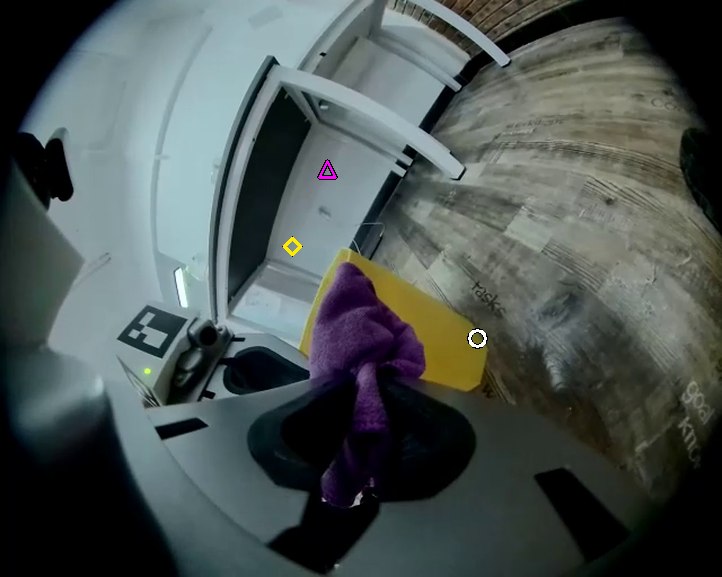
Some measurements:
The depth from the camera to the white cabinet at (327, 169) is 1.04 metres.
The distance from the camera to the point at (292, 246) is 1.34 metres.
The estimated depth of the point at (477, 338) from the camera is 0.26 metres.
